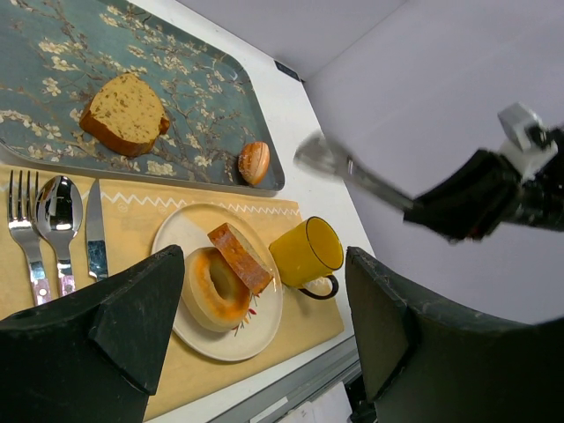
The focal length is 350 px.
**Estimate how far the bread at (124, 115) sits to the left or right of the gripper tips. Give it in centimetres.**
For the fingers to line up with the bread at (124, 115), the hand should shift 17.8 centimeters left.

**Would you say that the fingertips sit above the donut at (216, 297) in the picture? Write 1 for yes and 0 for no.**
1.

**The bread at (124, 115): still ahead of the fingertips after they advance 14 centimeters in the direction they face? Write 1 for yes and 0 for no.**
1

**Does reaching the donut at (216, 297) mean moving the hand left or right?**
To center on the donut at (216, 297), the arm must translate left.

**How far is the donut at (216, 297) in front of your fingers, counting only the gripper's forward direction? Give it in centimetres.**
In the gripper's forward direction, the gap from the tips to the donut at (216, 297) measures 8.6 centimeters.

